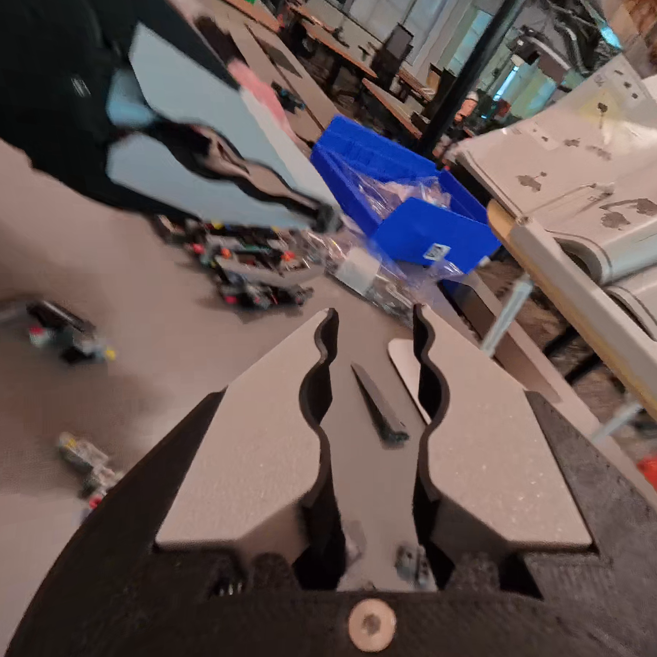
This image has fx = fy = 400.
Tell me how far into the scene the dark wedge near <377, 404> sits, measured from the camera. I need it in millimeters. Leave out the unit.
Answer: 335
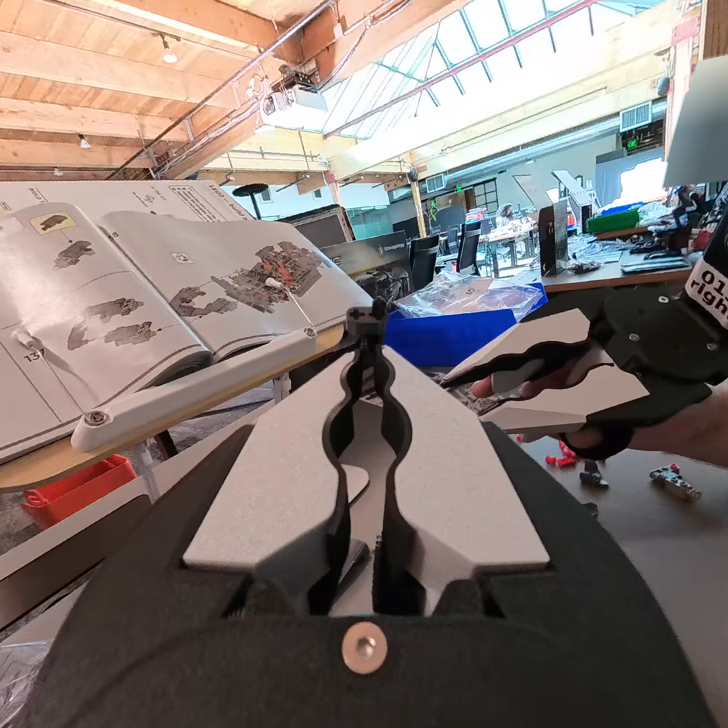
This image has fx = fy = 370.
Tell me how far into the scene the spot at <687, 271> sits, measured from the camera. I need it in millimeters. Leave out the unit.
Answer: 1392
